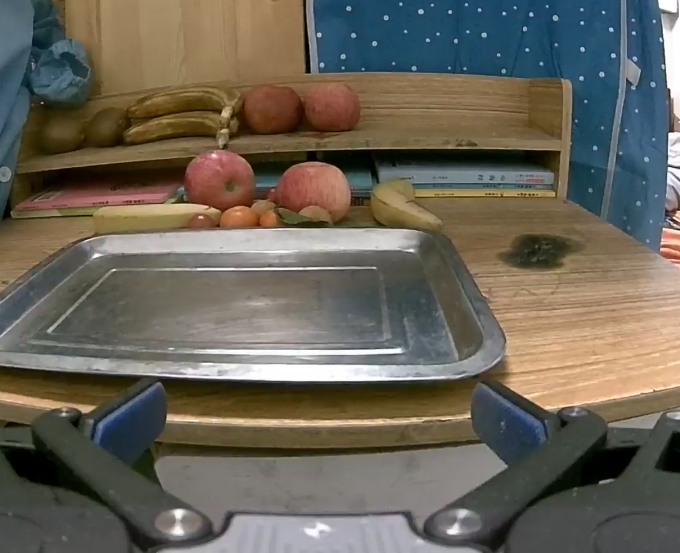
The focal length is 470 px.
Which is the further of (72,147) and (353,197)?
(72,147)

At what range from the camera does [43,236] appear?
42.0cm

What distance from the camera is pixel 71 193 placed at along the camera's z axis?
0.519 m

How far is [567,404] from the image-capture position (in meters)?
0.182

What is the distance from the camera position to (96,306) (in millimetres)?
278

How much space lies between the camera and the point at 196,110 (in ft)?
1.772

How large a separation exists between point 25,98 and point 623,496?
26.66 inches

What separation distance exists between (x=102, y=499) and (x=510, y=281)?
28.5 cm

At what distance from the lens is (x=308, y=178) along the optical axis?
1.305ft

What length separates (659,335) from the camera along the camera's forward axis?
0.222 metres

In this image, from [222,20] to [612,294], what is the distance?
546 mm

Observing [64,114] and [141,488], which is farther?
[64,114]

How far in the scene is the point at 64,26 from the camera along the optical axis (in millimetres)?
577

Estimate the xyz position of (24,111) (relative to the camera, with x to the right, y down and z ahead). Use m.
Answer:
(-0.400, -0.210, 0.485)

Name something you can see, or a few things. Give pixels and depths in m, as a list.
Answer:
- wooden desk [603, 311]: 0.254 m
- metal tray [448, 298]: 0.269 m
- pale banana [150, 216]: 0.378 m
- wooden shelf [443, 111]: 0.572 m

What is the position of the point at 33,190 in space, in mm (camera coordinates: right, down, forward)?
(-406, -114, 532)

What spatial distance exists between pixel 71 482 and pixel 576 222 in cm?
45.7
